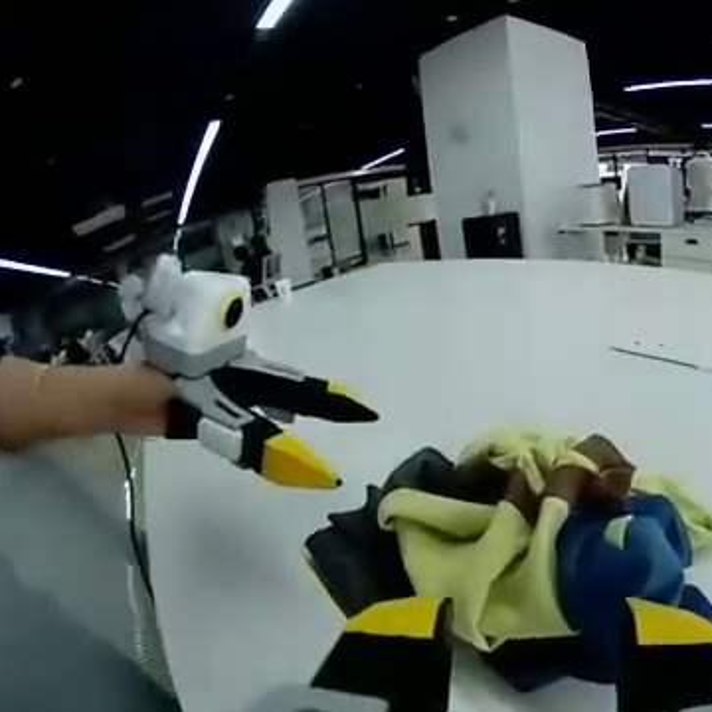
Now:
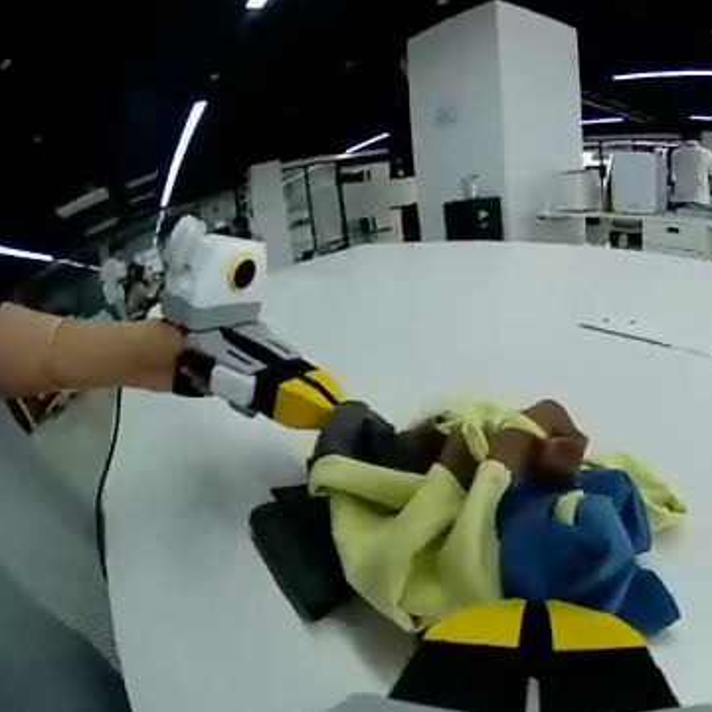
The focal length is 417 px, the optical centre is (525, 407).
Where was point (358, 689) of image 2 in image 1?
hidden
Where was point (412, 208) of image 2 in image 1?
[430, 225]
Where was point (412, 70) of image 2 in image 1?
[424, 87]
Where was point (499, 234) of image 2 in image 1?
[518, 250]
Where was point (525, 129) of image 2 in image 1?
[540, 144]
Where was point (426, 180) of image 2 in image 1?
[443, 197]
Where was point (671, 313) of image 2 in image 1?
[696, 332]
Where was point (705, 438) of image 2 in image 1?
out of view
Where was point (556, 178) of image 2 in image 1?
[573, 193]
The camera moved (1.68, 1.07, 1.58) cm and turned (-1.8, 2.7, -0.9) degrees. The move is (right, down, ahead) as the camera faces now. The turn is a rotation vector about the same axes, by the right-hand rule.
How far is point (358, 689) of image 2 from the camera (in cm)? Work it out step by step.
Match in image 1: hidden, so can't triangulate
Depth ≈ 14.0 cm
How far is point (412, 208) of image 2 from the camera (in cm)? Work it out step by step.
Match in image 1: (430, 225)
Lens distortion: too large to triangulate
Depth ≈ 320.6 cm
